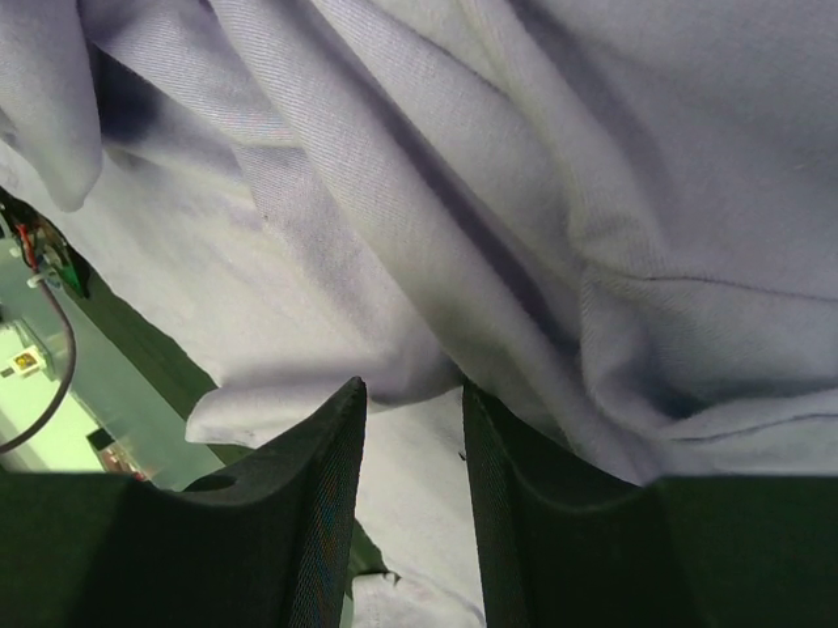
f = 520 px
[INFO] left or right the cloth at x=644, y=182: right
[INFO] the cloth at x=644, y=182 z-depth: 0.09 meters
